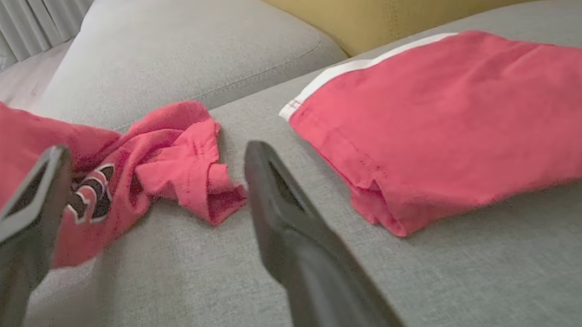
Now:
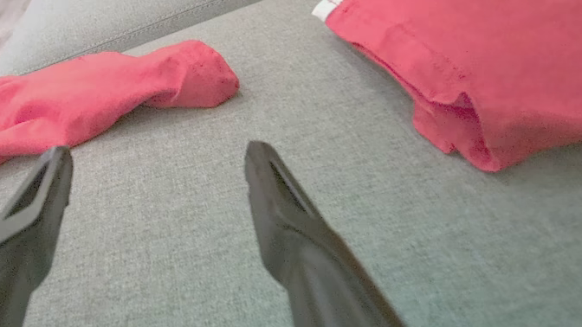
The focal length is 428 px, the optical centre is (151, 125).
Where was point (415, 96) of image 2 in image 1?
[347, 182]
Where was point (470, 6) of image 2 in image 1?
[385, 114]
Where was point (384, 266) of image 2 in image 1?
hidden
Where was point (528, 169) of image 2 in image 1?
[429, 234]
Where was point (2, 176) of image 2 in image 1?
hidden
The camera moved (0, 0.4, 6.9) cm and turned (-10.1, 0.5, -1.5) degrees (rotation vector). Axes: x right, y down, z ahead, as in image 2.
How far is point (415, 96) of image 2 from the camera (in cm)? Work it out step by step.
Match in image 1: (347, 182)
Lens distortion: small
Without the rotation = (347, 182) rotated by (10.1, -0.5, 1.5) degrees = (340, 111)
Shift in x = 340 - 415 = -75 px
Pixels from centre = 340 - 151 = 189 px
Depth = (focal length · move right - pixels from centre · move ahead) / shift = (428 · 0 - 189 · 6.9) / (-75) = (0 - 1304.1) / (-75) = -1304.1 / (-75) = 17.4 cm
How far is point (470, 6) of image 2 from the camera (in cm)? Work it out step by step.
Match in image 1: (385, 114)
Lens distortion: too large to triangulate
Depth by eye ≈ 18.4 cm
